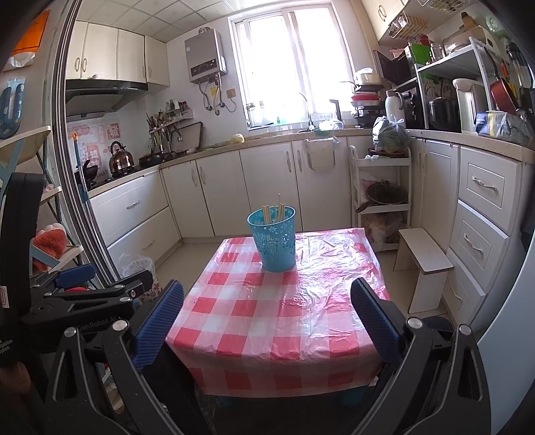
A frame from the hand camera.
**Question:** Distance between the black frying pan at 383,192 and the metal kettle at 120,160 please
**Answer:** Roughly 79.2 inches in a straight line.

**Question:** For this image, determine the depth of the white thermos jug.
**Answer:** 40.5 inches, roughly.

